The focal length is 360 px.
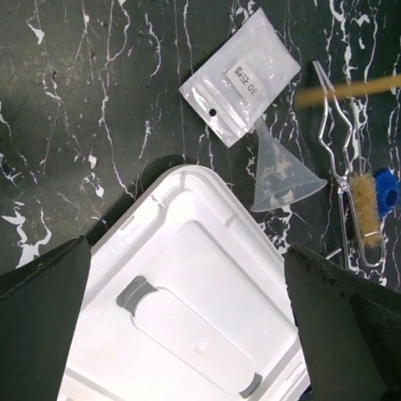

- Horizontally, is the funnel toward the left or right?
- Right.
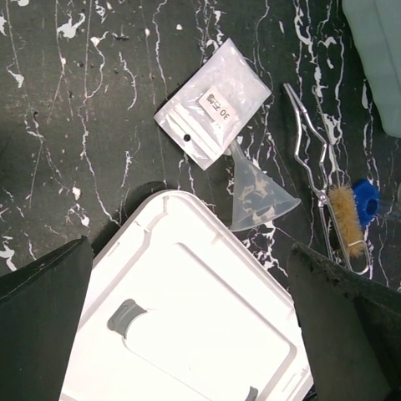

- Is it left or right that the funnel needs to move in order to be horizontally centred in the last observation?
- Left.
